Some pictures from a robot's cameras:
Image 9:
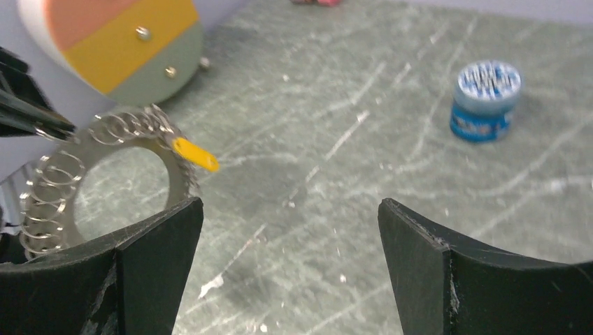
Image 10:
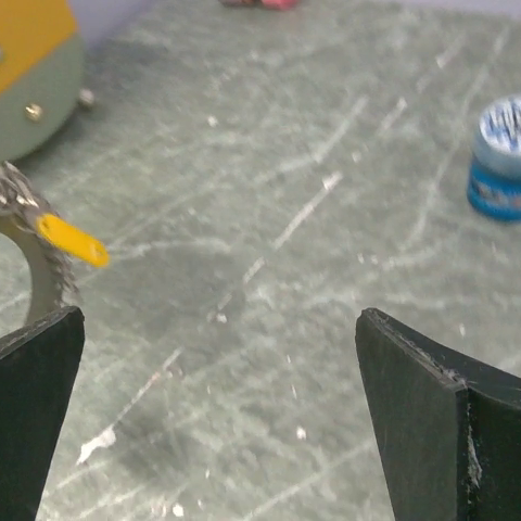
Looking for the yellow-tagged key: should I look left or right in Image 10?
left
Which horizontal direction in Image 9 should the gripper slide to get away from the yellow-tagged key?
right
